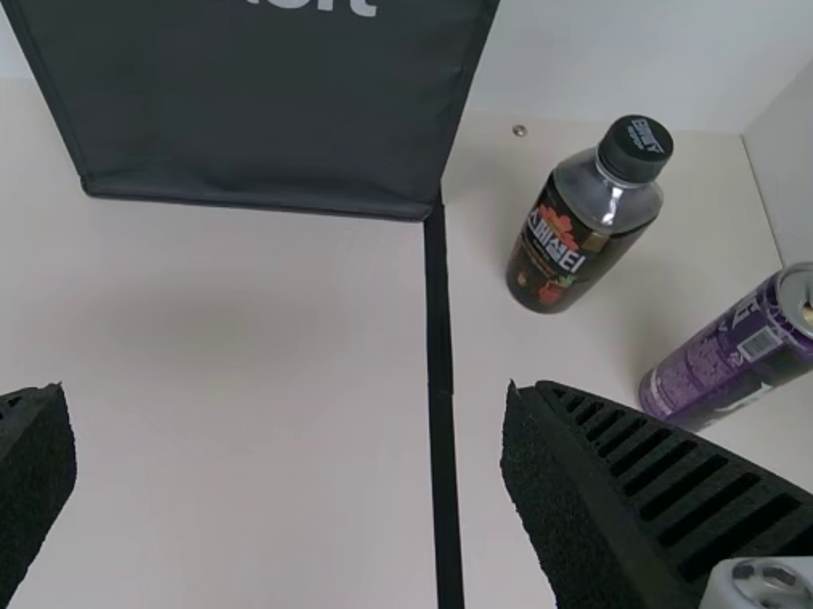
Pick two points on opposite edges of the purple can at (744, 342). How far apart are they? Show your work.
True size ~ 5.4 cm
Edges: (728, 311), (769, 389)
Size in pixels = sqrt((769 - 728)**2 + (389 - 311)**2) = 88 px
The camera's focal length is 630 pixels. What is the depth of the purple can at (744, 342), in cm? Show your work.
Depth = focal length * true size / size in pixels = 630 * 5.4 / 88 = 38.7 cm
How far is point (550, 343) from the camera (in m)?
0.50
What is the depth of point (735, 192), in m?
0.59
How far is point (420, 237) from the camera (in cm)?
53.6
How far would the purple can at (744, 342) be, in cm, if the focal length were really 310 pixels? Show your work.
Depth = focal length * true size / size in pixels = 310 * 5.4 / 88 = 19.0 cm
